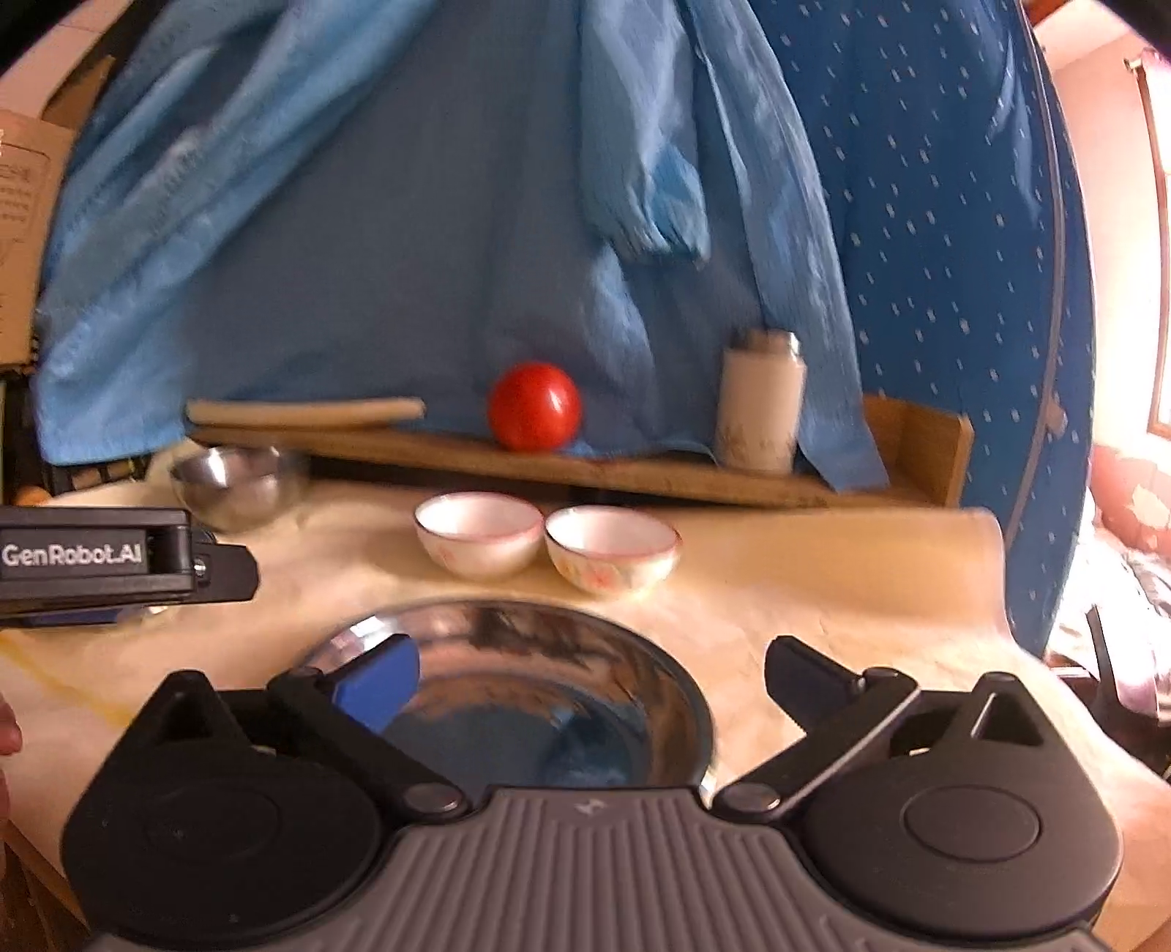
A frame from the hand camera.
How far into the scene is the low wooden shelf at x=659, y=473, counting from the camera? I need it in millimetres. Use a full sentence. The low wooden shelf at x=659, y=473 is at a depth of 381 millimetres.
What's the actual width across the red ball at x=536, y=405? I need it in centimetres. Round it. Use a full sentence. The breadth of the red ball at x=536, y=405 is about 7 centimetres.
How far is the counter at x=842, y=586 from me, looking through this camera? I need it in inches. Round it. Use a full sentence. The counter at x=842, y=586 lies at roughly 14 inches from the camera.
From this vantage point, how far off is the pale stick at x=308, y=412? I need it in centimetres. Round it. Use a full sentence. The pale stick at x=308, y=412 has a depth from the camera of 42 centimetres.
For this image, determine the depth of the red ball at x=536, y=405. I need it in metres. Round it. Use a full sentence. The camera is separated from the red ball at x=536, y=405 by 0.38 metres.
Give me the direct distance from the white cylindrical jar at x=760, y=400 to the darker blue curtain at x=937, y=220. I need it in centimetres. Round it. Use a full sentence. The Euclidean distance from the white cylindrical jar at x=760, y=400 to the darker blue curtain at x=937, y=220 measures 26 centimetres.
